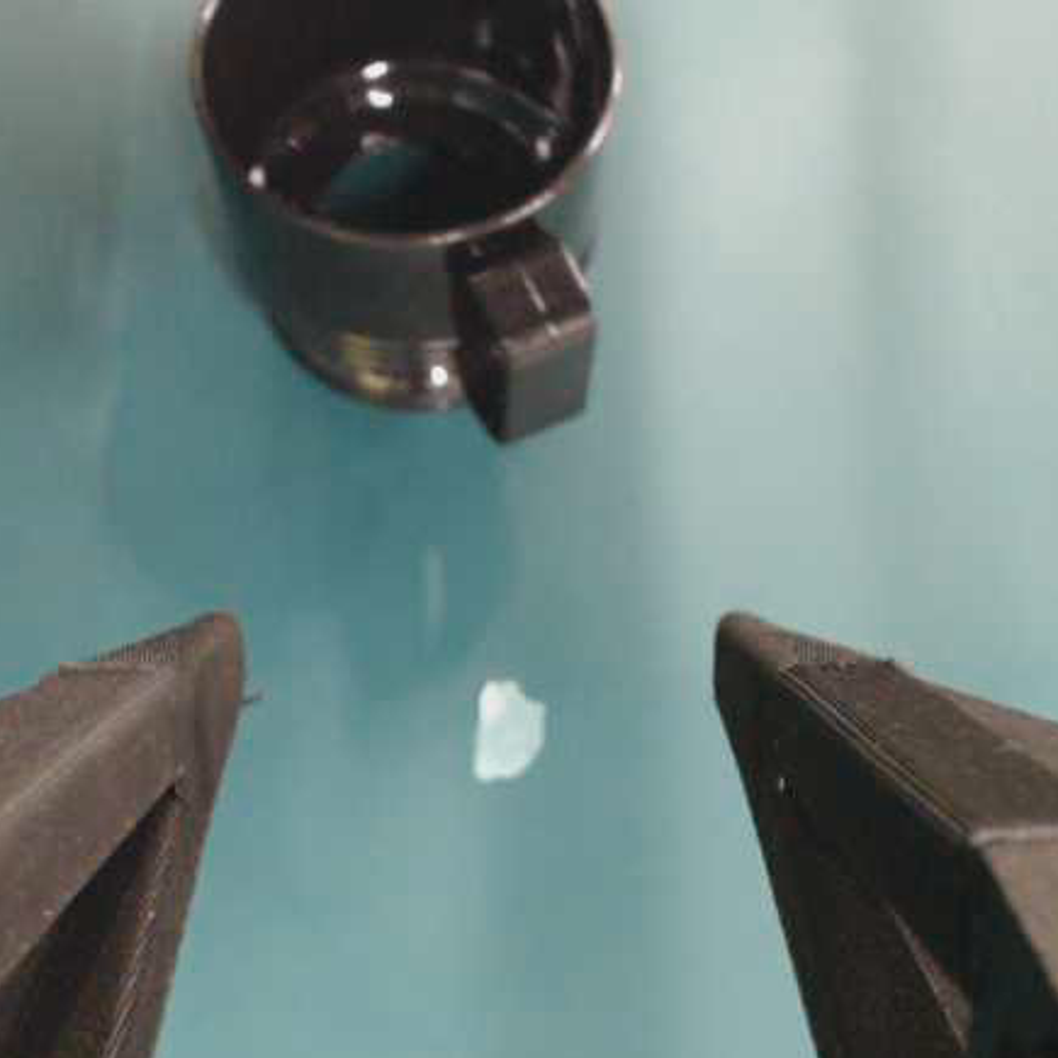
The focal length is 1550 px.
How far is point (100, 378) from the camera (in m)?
0.308
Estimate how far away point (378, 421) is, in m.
0.305
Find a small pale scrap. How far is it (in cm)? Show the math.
Position in the image: (511, 723)
Edge pixels: (510, 682), (510, 779)
Span in pixels = 779 − 682 = 97 px
Actual span ≈ 1.8 cm
Distance from the camera = focal length × actual span ÷ span in pixels = 1550 × 1.8 ÷ 97 = 28.8 cm
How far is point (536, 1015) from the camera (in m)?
0.262
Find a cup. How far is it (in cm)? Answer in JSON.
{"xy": [409, 144], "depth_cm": 31.8}
